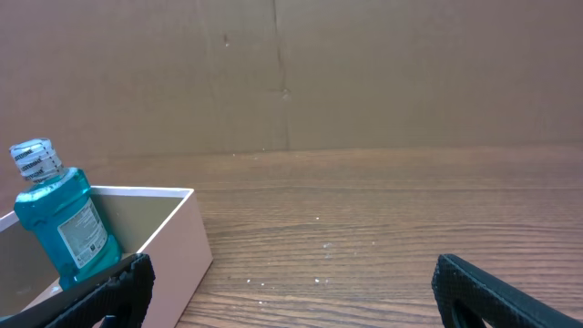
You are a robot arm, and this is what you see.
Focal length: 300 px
gripper has to go right for the blue Listerine bottle? (yes/no)

no

How much approach distance remains between the fingertips and the blue Listerine bottle? Measure in centimetres. Digits only.

16.6

